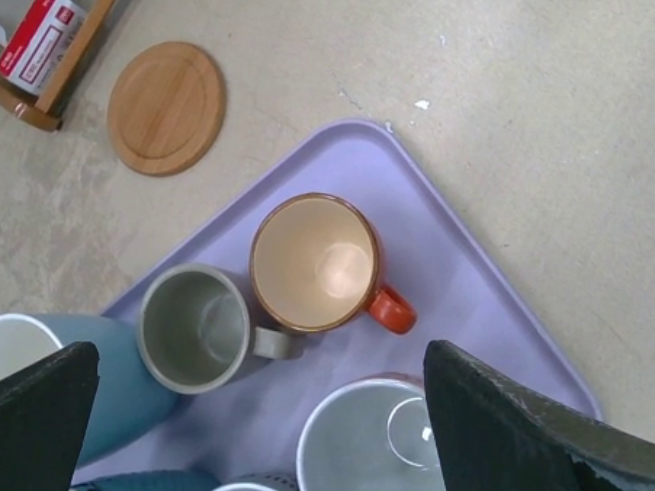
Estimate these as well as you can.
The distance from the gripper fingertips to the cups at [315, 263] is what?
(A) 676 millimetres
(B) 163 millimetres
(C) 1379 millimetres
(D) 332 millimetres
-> B
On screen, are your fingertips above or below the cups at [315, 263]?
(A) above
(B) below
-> B
